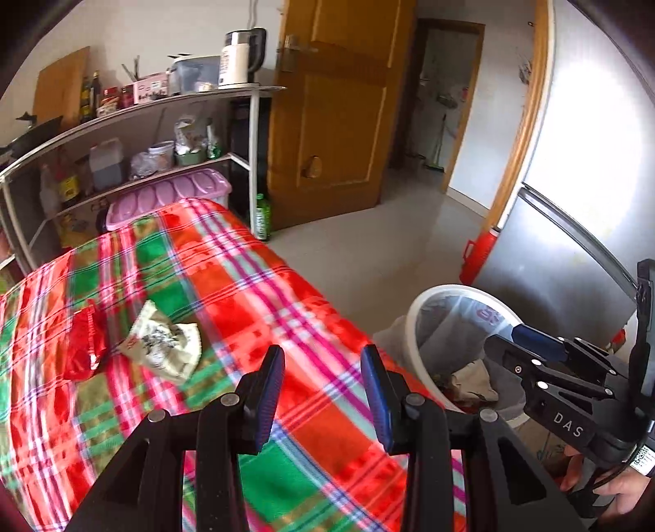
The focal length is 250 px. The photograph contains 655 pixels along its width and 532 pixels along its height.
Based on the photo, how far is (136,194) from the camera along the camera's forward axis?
82.3 centimetres

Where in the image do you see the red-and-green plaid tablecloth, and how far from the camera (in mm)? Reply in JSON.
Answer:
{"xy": [246, 295], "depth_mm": 241}

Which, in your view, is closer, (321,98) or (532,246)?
(532,246)

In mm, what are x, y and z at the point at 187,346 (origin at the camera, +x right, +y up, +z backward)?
(-114, -50, -182)

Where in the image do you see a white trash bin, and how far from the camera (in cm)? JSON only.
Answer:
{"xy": [414, 327], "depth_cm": 29.8}

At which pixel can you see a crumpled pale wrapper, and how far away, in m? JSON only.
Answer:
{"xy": [164, 346], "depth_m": 0.180}

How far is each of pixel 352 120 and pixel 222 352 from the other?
1310mm

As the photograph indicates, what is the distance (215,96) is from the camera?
0.653m

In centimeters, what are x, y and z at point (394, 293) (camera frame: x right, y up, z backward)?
(30.2, -3.2, -107.0)

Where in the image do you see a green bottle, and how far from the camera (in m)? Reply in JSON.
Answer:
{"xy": [262, 217], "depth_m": 1.099}

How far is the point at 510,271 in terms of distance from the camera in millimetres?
572

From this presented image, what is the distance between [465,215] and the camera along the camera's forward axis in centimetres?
194.8

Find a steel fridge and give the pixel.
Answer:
(573, 184)

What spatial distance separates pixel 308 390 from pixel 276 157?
109.1cm

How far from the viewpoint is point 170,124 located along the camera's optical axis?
2.804ft

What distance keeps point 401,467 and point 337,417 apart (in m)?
0.062

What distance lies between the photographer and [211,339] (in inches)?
7.79

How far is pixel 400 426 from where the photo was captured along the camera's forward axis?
67mm

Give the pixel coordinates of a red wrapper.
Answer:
(84, 348)

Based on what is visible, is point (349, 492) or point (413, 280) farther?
point (413, 280)

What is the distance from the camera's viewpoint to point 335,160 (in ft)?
3.985

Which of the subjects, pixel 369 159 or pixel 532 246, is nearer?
pixel 532 246

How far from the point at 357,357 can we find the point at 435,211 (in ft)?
6.517
